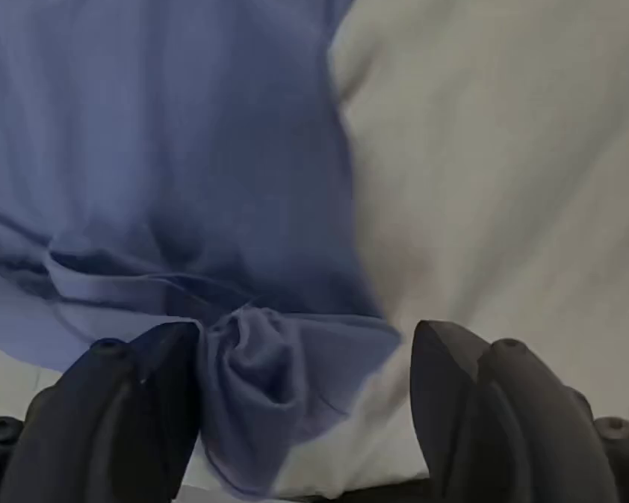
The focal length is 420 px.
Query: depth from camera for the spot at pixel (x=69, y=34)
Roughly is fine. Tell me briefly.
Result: Depth: 0.22 meters.
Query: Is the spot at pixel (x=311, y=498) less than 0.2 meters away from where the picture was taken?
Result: Yes
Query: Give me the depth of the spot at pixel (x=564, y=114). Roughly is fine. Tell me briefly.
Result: Maybe 0.17 meters.
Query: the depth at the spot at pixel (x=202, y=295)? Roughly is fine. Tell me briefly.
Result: The depth is 0.18 meters.
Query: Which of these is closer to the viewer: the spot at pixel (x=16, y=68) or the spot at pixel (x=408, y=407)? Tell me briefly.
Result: The spot at pixel (x=408, y=407) is nearer.
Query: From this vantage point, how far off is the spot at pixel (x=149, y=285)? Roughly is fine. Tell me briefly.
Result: Roughly 0.17 meters from the viewpoint.
